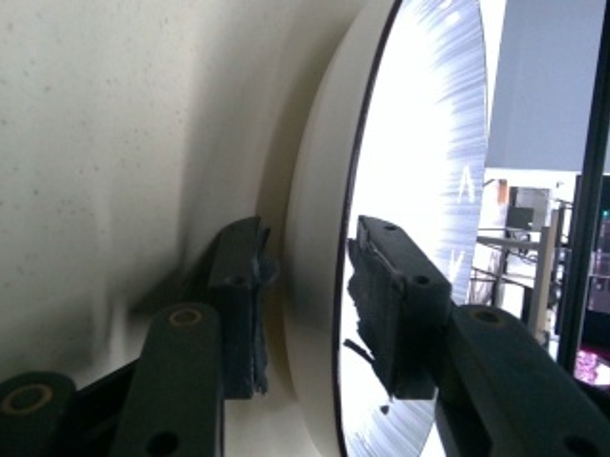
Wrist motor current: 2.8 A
Input: What distance separates the spot at (317, 303) from the spot at (319, 237)? Use cm. Just the number.
Output: 1.3
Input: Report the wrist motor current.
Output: 2.8 A
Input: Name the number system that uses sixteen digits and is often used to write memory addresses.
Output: Hexadecimal
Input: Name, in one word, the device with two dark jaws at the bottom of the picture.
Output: Gripper
Input: Give me the range from the camera to the spot at (319, 237). Use cm. Just the number.
Output: 7.7
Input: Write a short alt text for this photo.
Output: Robot gripper at the rim of a shiny round object
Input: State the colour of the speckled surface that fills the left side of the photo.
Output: Off-white
